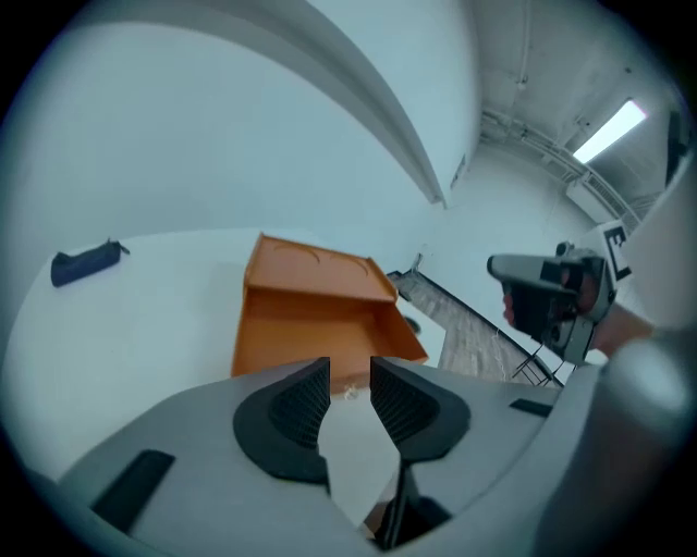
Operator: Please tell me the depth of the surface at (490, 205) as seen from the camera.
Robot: In camera coordinates, the surface at (490, 205) has a depth of 2.289 meters.
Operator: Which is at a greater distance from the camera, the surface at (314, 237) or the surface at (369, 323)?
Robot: Of the surface at (314, 237) and the surface at (369, 323), the one sitting further away is the surface at (314, 237).
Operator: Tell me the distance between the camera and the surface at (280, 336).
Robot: Seen from the camera, the surface at (280, 336) lies at a depth of 0.212 meters.
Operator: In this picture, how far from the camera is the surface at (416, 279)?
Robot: From the look of it, the surface at (416, 279) is 3.121 meters from the camera.
